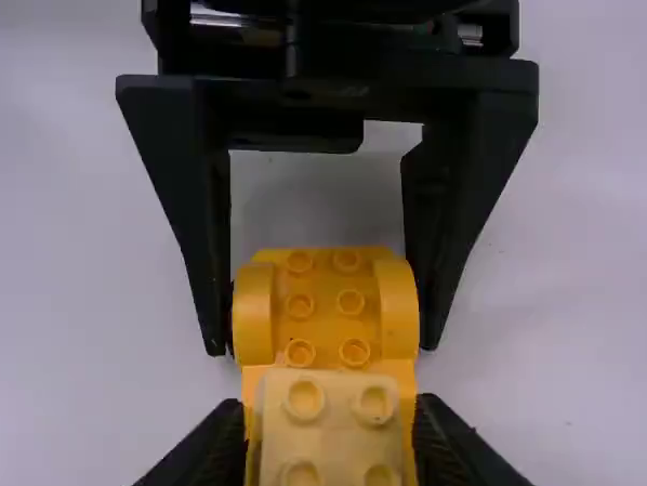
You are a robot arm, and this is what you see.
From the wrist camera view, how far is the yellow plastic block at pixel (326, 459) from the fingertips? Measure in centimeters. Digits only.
0.8

